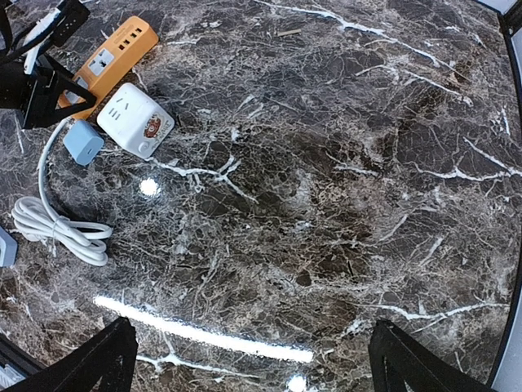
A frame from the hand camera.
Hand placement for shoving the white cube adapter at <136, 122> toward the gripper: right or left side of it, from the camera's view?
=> left
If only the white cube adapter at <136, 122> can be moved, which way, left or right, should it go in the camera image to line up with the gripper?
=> right
